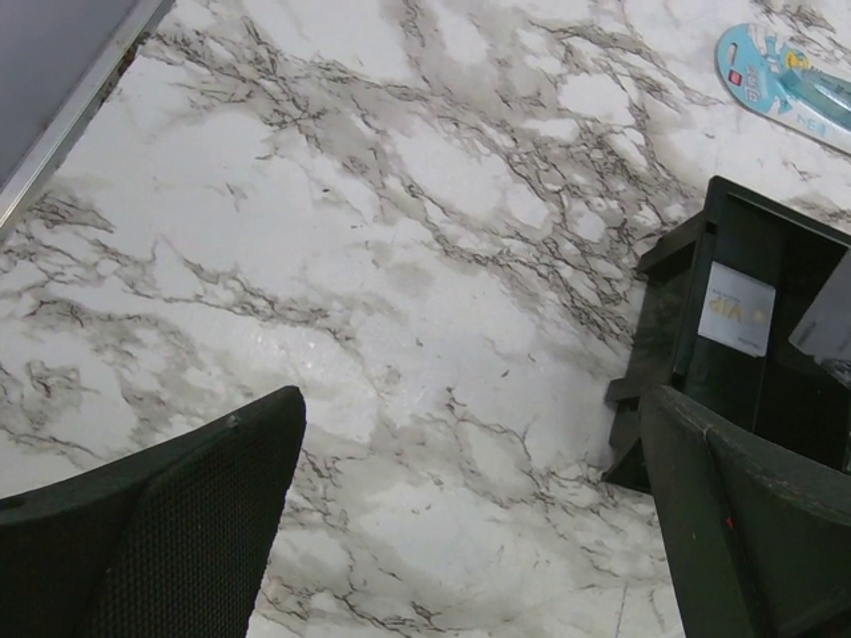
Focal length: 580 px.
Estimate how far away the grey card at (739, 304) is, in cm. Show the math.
Real size: about 5.2 cm
Opposite edges: (730, 345), (746, 275)
Apparent size = sqrt((746 - 730)^2 + (345 - 275)^2) = 72 px
Distance = focal length * real size / apparent size = 580 * 5.2 / 72 = 41.9 cm
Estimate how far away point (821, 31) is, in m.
0.48
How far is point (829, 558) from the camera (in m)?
0.07
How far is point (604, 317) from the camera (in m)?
0.38
